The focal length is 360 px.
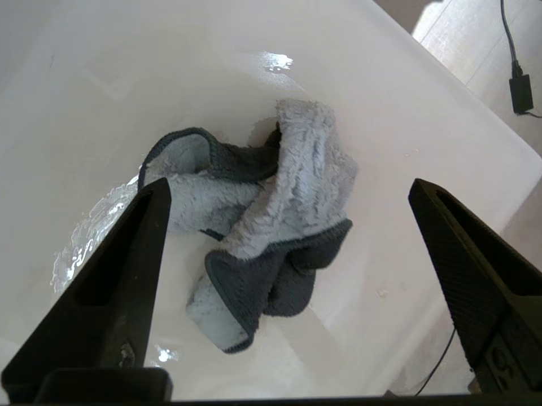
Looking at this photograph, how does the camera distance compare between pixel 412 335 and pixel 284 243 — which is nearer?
pixel 284 243

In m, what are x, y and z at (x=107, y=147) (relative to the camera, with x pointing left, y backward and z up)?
(0.099, -0.218, 0.034)

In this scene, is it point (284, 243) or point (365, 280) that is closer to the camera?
point (284, 243)

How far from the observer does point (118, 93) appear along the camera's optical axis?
21.5 cm

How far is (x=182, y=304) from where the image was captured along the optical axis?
23.7 cm

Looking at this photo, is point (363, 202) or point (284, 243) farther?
point (363, 202)

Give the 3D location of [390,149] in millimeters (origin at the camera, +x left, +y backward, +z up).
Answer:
(-80, -244, 36)

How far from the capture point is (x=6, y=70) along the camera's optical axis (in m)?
0.206

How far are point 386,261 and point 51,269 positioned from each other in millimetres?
219

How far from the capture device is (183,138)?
18.1cm

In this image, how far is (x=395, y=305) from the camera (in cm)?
26.0

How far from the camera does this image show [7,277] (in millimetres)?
221

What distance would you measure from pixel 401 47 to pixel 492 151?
0.099m

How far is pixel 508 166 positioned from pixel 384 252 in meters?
0.109

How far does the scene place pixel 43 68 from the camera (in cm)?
20.9

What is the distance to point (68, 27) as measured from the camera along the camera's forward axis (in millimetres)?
208

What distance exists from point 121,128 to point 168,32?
6.3cm

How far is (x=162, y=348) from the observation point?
0.790ft

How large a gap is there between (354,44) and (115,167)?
0.553 ft

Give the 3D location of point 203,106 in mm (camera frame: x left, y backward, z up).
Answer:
(41, -222, 59)

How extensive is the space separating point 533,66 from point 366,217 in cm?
112.8
